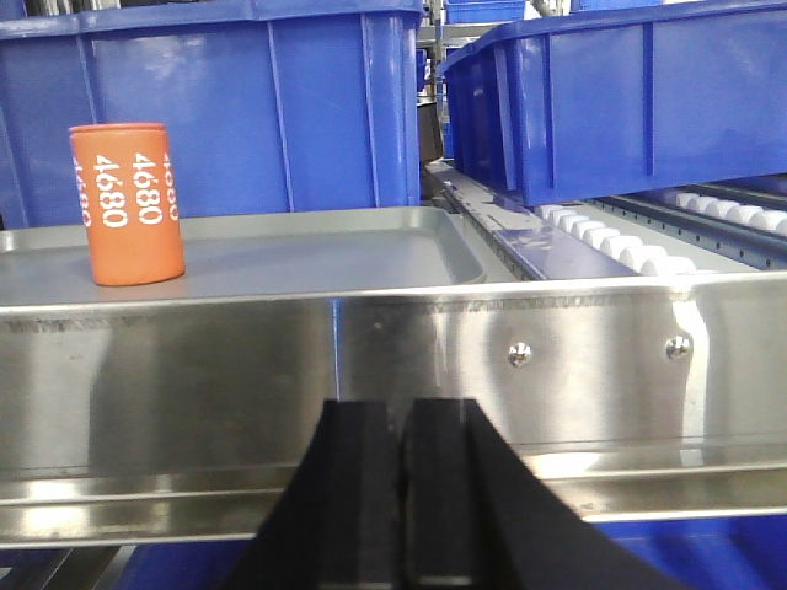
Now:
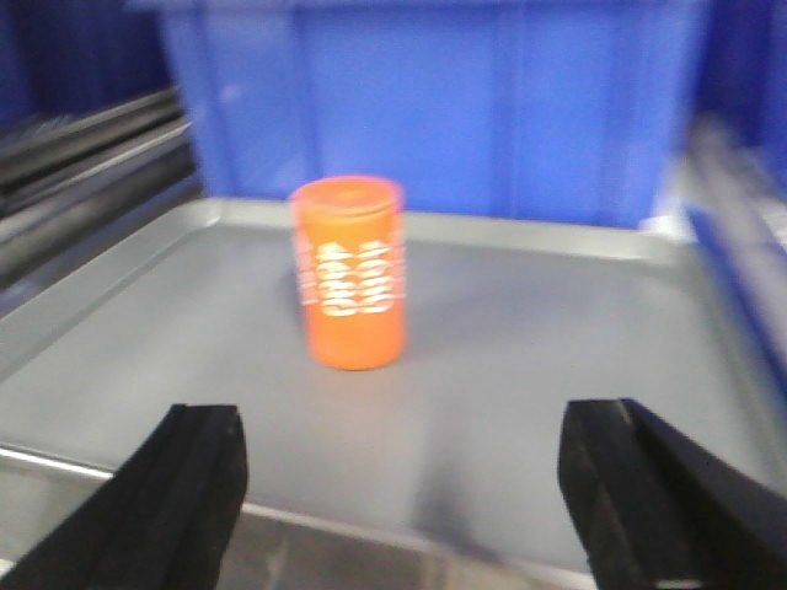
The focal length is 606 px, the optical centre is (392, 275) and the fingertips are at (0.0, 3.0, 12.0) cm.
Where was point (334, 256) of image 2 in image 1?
[102, 167]
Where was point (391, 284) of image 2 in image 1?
[159, 199]
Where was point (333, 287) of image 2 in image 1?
[104, 198]
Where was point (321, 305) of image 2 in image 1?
[96, 221]
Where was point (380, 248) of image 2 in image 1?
[147, 162]
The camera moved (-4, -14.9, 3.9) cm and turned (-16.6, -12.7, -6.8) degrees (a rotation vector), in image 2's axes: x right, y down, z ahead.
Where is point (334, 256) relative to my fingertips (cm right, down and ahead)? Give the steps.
Match in image 1: (102, 167)
Lens distortion: small
Without the rotation = (102, 167) rotated by (16.6, 12.7, 6.8) degrees = (258, -41)
Parallax in y = -41 - 256 = -297 px
Pixels from centre = -41 - 275 = -316 px
Depth = (focal length * move down - pixels from centre * move ahead) / parallax = (606 * (-14.9) - (-316) * 3.9) / (-297) = (-9029.4 - (-1232.4)) / (-297) = -7797 / (-297) = 26.3 cm
Right of the camera = (x - centre x) * depth / focal length = (334 - 392) * 26.3 / 606 = -2.5 cm
Down from the camera = (y - centre y) * depth / focal length = (256 - 275) * 26.3 / 606 = -0.8 cm
From the fingertips = (right, down, depth) - fingertips = (-2.5, -0.8, 26.3) - (0.0, 3.0, 12.0) = (-2.5, -3.8, 14.3) cm
Between the fingers? no
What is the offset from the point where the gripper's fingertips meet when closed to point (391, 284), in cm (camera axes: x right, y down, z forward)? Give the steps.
Match in image 1: (159, 199)
Lens distortion: small
Without the rotation = (159, 199) rotated by (16.6, 12.7, 6.8) degrees = (312, -2)
Parallax in y = -2 - 284 = -286 px
Pixels from centre = -2 - 275 = -277 px
Depth = (focal length * move down - pixels from centre * move ahead) / parallax = (606 * (-14.9) - (-277) * 3.9) / (-286) = (-9029.4 - (-1080.3)) / (-286) = -7949.1 / (-286) = 27.8 cm
Right of the camera = (x - centre x) * depth / focal length = (391 - 392) * 27.8 / 606 = 0.0 cm
Down from the camera = (y - centre y) * depth / focal length = (284 - 275) * 27.8 / 606 = 0.4 cm
From the fingertips = (right, down, depth) - fingertips = (0.0, 0.4, 27.8) - (0.0, 3.0, 12.0) = (0.0, -2.6, 15.8) cm
Between the fingers? no
